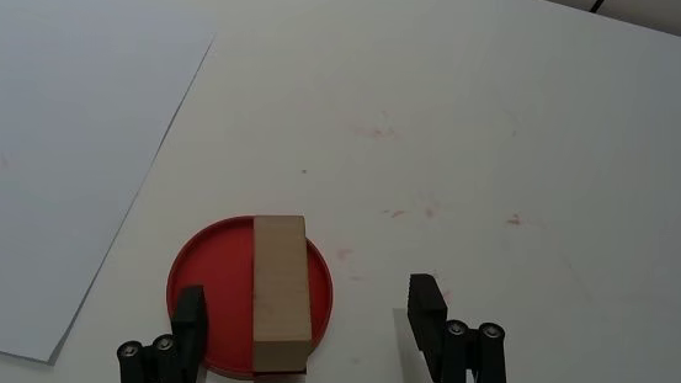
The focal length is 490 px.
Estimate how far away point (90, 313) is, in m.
0.181
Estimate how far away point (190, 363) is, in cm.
14.7
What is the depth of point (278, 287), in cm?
16.8
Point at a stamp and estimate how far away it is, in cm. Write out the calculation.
Position in the image: (280, 292)
Edges: (282, 216), (282, 371)
Apparent size = 371 - 216 = 155 px
Real size ≈ 5.6 cm
Distance from the camera = focal length * real size / apparent size = 490 * 5.6 / 155 = 17.7 cm
